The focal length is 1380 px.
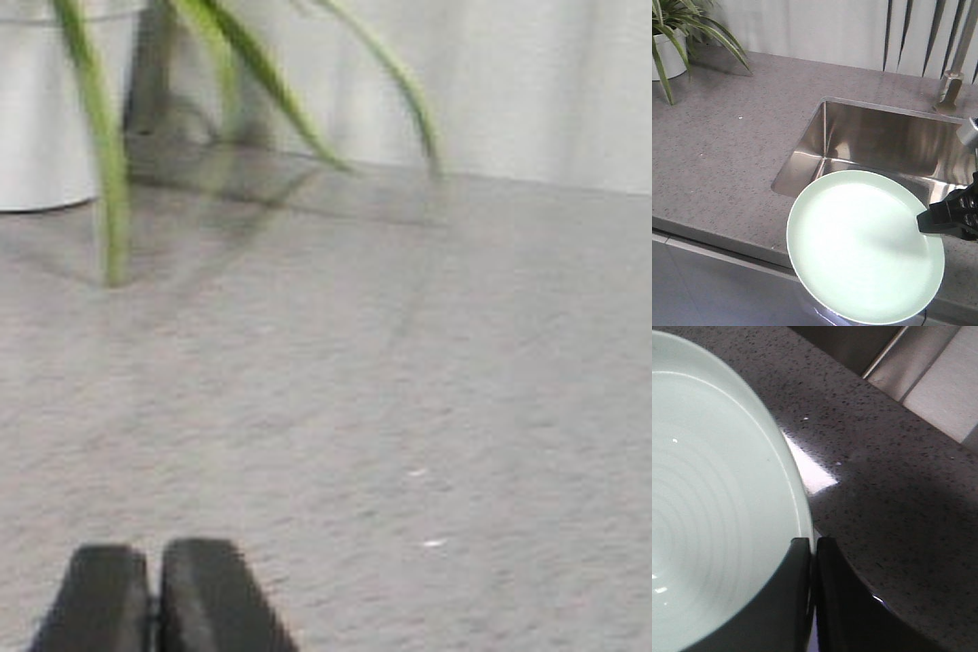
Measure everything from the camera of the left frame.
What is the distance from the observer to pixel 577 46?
0.89 m

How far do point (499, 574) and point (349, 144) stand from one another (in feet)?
1.85

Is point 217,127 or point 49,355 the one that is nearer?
point 49,355

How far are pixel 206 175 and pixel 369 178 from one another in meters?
0.10

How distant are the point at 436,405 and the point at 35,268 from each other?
223 millimetres

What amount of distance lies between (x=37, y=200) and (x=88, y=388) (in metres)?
0.26

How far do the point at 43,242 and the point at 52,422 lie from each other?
0.742ft

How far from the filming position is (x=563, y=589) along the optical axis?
0.42m

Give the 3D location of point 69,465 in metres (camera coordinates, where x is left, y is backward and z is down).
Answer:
(0.085, -0.461, 0.047)

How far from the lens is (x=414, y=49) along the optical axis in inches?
36.41

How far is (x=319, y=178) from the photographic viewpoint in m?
0.89

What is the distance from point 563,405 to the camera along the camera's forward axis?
559 mm

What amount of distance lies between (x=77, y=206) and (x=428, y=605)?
43.4cm

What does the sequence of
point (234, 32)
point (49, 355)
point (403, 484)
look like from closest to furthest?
point (403, 484) < point (49, 355) < point (234, 32)

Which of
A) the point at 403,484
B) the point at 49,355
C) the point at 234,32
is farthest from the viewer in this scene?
the point at 234,32

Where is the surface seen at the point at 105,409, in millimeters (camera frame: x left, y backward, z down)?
(80, -509, 31)

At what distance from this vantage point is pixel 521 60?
0.90 meters

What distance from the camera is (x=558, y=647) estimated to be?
392 mm

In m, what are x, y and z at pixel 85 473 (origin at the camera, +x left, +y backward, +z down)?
(0.079, -0.458, 0.049)

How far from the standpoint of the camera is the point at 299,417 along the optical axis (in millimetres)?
522

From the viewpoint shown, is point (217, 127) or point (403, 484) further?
point (217, 127)

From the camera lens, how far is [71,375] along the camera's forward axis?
1.759 feet

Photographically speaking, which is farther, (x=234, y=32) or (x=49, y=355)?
(x=234, y=32)
